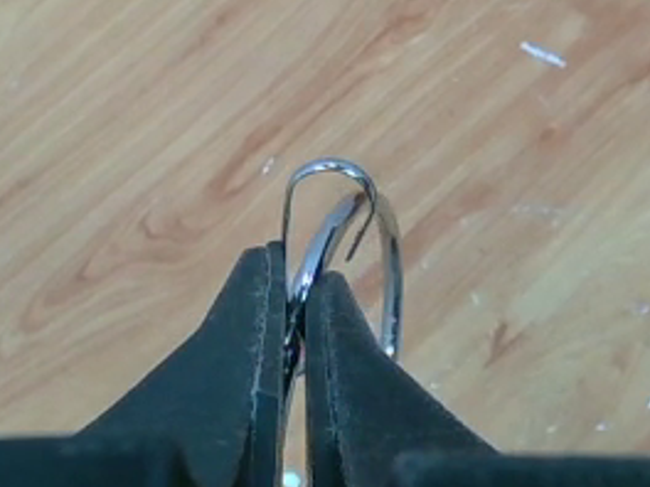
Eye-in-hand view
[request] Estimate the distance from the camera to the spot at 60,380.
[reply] Around 47.6 centimetres
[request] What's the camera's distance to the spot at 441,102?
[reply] Around 50.5 centimetres
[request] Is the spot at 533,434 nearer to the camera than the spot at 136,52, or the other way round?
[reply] The spot at 533,434
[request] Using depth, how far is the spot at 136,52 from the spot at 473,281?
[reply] Around 23.3 centimetres
